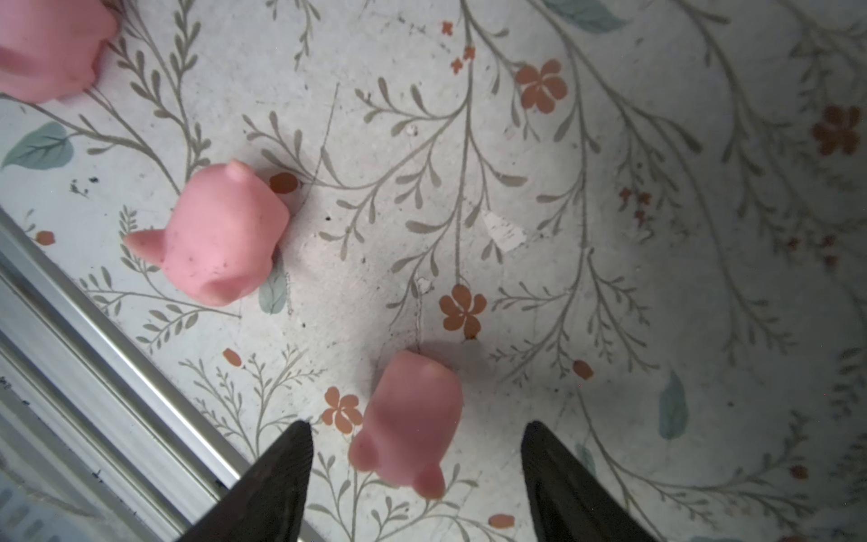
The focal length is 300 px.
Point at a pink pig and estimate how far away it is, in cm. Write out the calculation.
Location: (212, 251)
Opposite edges: (170, 281), (270, 190)
Size in the image = √((270 − 170)² + (281 − 190)²) = 135 px
True size ≈ 3.9 cm
Distance from the camera = focal length × true size ÷ size in the image = 300 × 3.9 ÷ 135 = 8.7 cm
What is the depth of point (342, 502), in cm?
13.3
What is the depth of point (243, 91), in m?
0.105
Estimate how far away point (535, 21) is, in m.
0.093
